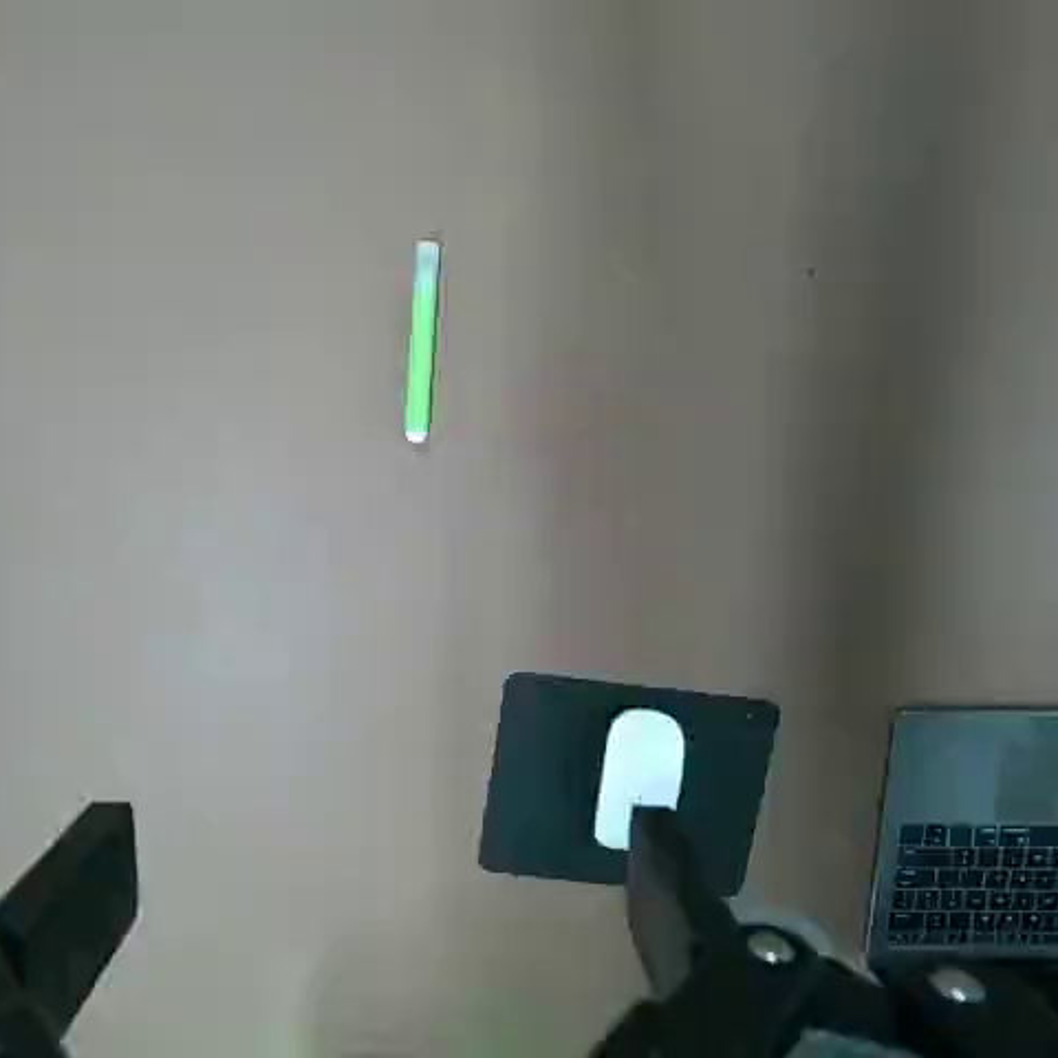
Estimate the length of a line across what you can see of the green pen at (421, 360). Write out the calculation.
True size ≈ 13.6 cm
Endpoints: (415, 444), (430, 241)
Size in pixels = sqrt((430 - 415)^2 + (444 - 241)^2) = 204 px
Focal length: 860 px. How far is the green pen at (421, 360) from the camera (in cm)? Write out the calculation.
Distance = focal length * true size / size in pixels = 860 * 13.6 / 204 = 57.3 cm
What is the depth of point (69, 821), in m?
0.651
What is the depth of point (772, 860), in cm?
66.1
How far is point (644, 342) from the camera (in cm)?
58.8
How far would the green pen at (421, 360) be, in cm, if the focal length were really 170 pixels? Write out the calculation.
Distance = focal length * true size / size in pixels = 170 * 13.6 / 204 = 11.3 cm
